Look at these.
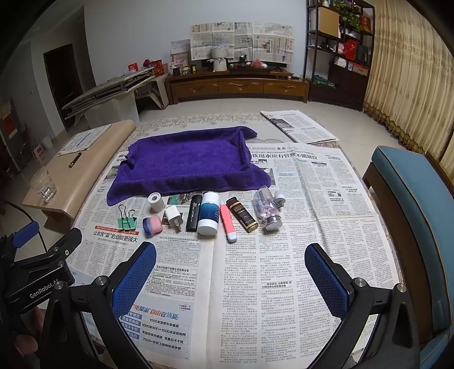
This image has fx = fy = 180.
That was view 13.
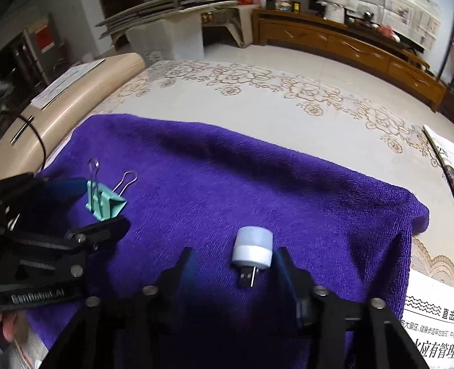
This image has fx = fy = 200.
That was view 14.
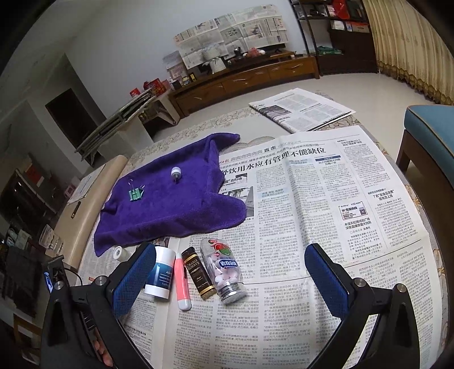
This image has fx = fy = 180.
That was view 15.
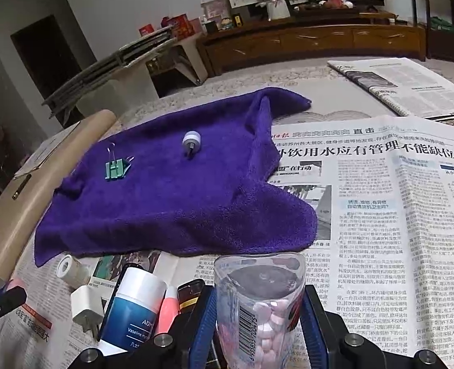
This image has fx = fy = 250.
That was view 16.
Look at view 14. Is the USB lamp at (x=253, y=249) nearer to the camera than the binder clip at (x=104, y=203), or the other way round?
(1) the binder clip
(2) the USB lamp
(2) the USB lamp
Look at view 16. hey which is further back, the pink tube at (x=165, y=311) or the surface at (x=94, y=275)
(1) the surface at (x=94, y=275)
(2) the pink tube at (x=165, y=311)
(1) the surface at (x=94, y=275)
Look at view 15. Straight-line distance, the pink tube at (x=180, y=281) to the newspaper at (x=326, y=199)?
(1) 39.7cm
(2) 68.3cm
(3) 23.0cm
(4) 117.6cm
(3) 23.0cm
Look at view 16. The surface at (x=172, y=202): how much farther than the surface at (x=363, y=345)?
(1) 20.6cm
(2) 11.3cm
(1) 20.6cm
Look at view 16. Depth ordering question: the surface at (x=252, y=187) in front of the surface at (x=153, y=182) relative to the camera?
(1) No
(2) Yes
(2) Yes
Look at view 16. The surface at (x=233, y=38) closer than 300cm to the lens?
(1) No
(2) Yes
(2) Yes
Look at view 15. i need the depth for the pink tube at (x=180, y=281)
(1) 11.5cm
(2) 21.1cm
(2) 21.1cm
